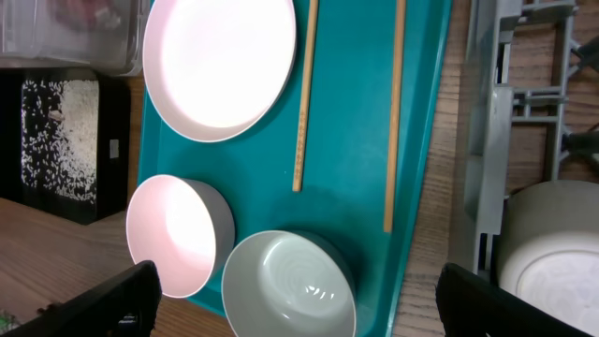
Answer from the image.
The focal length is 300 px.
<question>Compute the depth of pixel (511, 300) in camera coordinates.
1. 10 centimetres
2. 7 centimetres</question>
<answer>2. 7 centimetres</answer>
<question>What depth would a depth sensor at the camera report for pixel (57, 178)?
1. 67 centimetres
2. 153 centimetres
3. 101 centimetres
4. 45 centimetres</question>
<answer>4. 45 centimetres</answer>
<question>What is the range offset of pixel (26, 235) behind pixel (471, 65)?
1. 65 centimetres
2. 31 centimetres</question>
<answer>2. 31 centimetres</answer>
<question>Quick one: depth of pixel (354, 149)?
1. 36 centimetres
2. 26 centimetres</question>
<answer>2. 26 centimetres</answer>
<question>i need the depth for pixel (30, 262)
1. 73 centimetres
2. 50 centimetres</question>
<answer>2. 50 centimetres</answer>
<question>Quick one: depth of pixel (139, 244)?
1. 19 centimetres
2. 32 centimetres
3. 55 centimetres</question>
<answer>2. 32 centimetres</answer>
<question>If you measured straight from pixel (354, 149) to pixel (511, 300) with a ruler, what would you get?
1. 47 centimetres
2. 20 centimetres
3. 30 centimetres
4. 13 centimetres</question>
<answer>2. 20 centimetres</answer>
